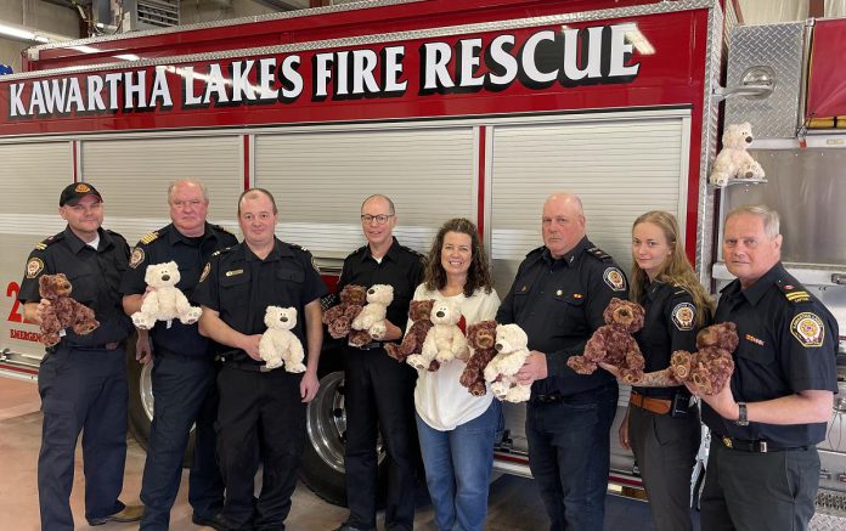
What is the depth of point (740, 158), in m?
3.439
